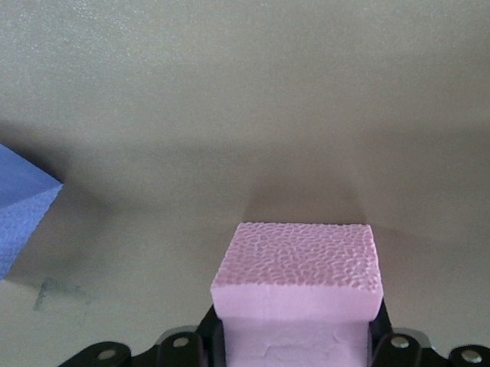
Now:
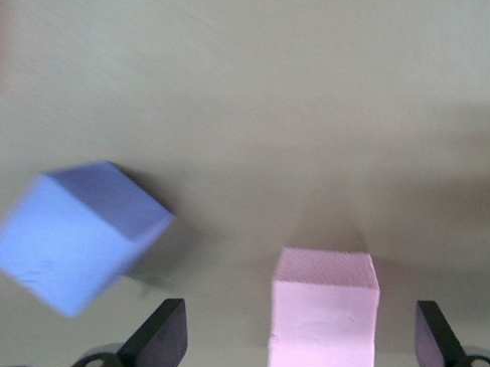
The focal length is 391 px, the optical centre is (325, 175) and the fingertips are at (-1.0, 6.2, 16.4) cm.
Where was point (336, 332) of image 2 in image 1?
[315, 360]
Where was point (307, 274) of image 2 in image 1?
[269, 269]
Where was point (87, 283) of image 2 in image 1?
out of view
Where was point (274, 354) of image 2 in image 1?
out of view
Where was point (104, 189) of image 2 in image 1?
out of view
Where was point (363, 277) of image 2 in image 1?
[359, 267]
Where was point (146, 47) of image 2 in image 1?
out of view
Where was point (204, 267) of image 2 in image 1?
[121, 258]
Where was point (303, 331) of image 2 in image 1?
[267, 361]
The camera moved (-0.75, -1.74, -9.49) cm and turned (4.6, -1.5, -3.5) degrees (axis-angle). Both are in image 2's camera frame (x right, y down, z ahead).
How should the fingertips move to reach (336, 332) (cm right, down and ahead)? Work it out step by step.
Match in image 1: (315, 360)
Lens distortion: small
Corrected for the turn = (315, 360) rotated by (-4.6, 1.5, 3.5) degrees = (312, 399)
Disparity in y = 399 - 332 = 67 px
Pixels from centre = 399 - 175 = 224 px
Depth = (focal length * move down - pixels from centre * move ahead) / disparity = (391 * (-1.74) - 224 * (-9.49)) / 67 = (-680.34 - (-2125.76)) / 67 = 1445.42 / 67 = 21.6 cm
Right of the camera = (x - centre x) * depth / focal length = (336 - 325) * 21.6 / 391 = 0.6 cm
Down from the camera = (y - centre y) * depth / focal length = (332 - 175) * 21.6 / 391 = 8.7 cm
From the fingertips = (right, down, depth) - fingertips = (0.6, 8.7, 21.6) - (-1.0, 6.2, 16.4) = (1.6, 2.5, 5.2) cm
Is that point where the fingertips would close? no
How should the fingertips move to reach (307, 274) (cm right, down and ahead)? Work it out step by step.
Match in image 1: (269, 269)
Lens distortion: small
Corrected for the turn = (269, 269) rotated by (-4.6, 1.5, 3.5) degrees = (272, 299)
Disparity in x = 272 - 307 = -35 px
Pixels from centre = 272 - 325 = -53 px
Depth = (focal length * move right - pixels from centre * move ahead) / disparity = (391 * (-0.75) - (-53) * (-9.49)) / (-35) = (-293.25 - 502.97) / (-35) = -796.22 / (-35) = 22.7 cm
Right of the camera = (x - centre x) * depth / focal length = (307 - 325) * 22.7 / 391 = -1.0 cm
Down from the camera = (y - centre y) * depth / focal length = (274 - 175) * 22.7 / 391 = 5.7 cm
From the fingertips = (right, down, depth) - fingertips = (-1.0, 5.7, 22.7) - (-1.0, 6.2, 16.4) = (0.0, -0.5, 6.3) cm
Is that point where the fingertips would close? no
